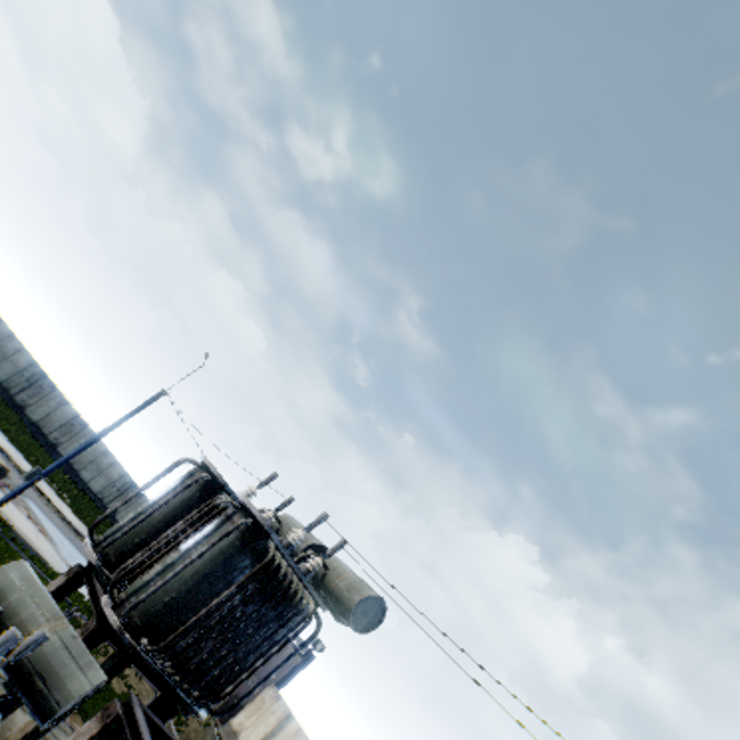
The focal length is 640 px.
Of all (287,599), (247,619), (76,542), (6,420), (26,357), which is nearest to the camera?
(247,619)

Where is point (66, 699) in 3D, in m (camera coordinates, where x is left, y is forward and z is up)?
(3.33, 6.66, -3.61)

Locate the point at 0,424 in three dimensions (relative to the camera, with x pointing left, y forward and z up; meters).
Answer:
(21.90, 36.86, -3.34)

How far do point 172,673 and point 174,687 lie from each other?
0.57 m

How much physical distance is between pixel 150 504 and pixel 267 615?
3783mm

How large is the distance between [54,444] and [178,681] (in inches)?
1672

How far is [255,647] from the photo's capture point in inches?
407

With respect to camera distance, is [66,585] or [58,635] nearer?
[58,635]

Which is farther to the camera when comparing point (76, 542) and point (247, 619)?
point (76, 542)

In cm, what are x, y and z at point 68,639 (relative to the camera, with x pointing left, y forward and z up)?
(349, 707, -312)

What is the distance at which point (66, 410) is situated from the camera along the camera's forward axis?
1850 inches

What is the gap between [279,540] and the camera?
35.0 ft

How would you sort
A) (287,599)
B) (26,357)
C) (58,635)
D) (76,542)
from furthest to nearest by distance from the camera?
(26,357)
(76,542)
(287,599)
(58,635)

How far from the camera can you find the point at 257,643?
431 inches

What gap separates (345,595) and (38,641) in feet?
21.6

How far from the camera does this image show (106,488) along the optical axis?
49374 mm

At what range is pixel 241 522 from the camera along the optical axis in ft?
33.9

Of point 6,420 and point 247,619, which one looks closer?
point 247,619

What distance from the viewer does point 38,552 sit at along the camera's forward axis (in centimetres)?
2511

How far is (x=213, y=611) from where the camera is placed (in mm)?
10410

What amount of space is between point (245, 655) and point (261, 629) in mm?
493

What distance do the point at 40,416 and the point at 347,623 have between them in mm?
41921

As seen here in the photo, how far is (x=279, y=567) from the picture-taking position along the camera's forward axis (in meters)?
10.9
